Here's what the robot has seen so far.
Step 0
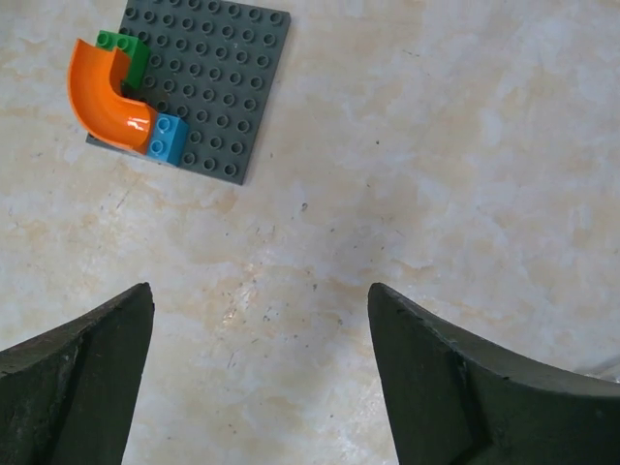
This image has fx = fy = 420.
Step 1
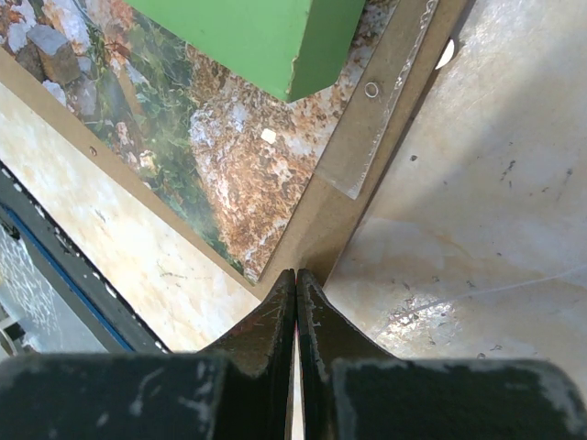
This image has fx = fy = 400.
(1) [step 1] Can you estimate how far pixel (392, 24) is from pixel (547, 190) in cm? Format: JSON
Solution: {"result_cm": 5.0}
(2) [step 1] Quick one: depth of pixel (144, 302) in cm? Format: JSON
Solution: {"result_cm": 28.7}
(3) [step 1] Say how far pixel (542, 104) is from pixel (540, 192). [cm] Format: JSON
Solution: {"result_cm": 2.0}
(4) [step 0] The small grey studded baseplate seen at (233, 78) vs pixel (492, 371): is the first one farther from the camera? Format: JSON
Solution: {"result": true}
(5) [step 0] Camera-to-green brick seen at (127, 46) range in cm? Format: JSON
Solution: {"result_cm": 28.2}
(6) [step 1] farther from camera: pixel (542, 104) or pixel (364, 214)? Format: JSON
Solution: {"result": "pixel (364, 214)"}
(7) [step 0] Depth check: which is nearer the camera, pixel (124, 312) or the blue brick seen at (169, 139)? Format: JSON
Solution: {"result": "pixel (124, 312)"}
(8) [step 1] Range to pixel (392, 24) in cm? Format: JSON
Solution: {"result_cm": 8.7}
